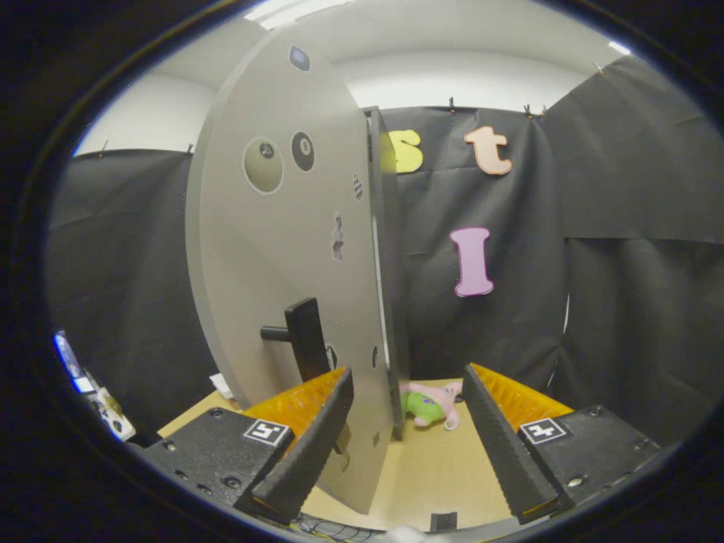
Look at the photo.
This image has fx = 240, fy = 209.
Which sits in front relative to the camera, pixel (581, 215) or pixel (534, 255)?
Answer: pixel (581, 215)
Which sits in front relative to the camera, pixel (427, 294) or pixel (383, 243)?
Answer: pixel (383, 243)
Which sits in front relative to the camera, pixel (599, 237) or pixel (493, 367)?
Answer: pixel (599, 237)
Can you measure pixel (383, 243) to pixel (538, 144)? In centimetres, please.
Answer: 97.3 cm
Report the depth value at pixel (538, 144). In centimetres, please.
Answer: 71.4 cm
